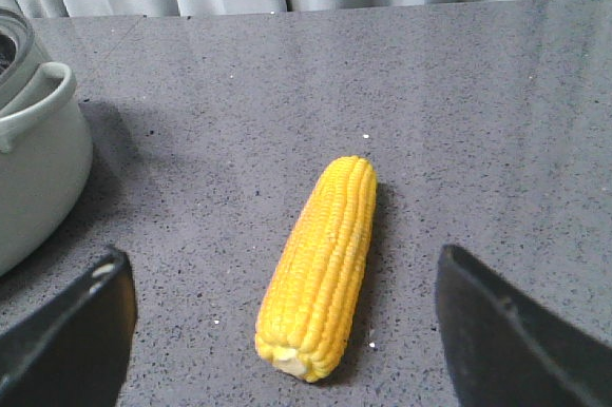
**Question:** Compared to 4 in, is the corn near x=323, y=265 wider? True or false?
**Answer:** false

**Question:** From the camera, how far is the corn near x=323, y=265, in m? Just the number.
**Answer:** 0.289

